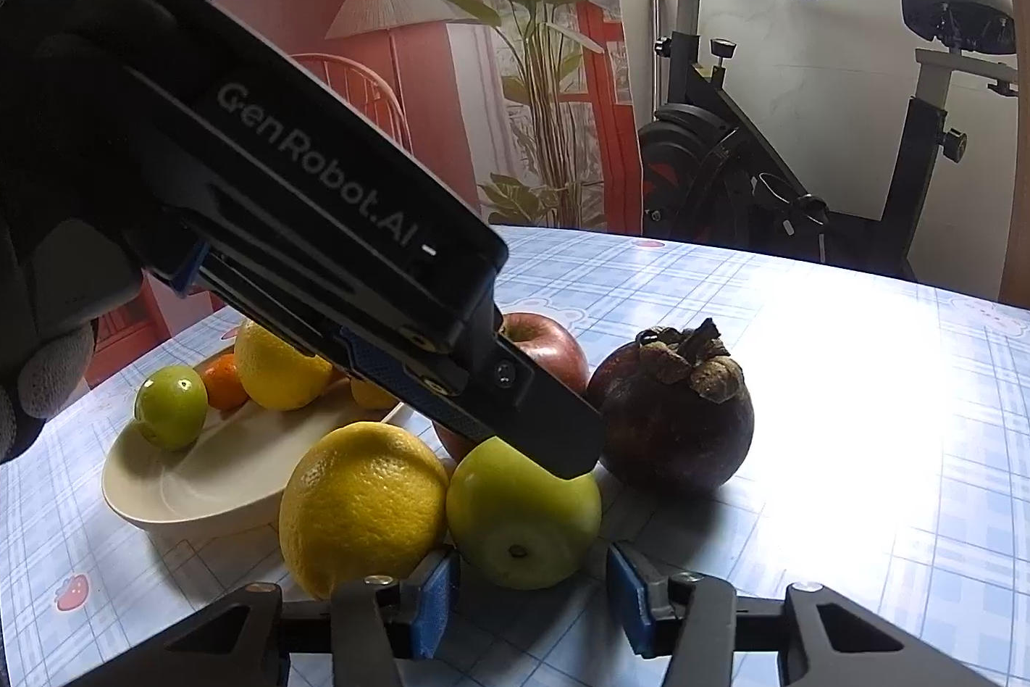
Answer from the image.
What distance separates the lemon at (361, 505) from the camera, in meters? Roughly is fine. 0.15 meters or so.
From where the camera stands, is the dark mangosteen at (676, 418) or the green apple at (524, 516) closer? The green apple is closest.
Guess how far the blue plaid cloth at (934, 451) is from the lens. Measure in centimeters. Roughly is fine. The blue plaid cloth at (934, 451) sits about 22 centimeters away.
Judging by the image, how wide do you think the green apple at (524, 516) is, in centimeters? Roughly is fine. Close to 4 centimeters.
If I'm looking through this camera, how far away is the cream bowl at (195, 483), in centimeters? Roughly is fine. It's 25 centimeters away.
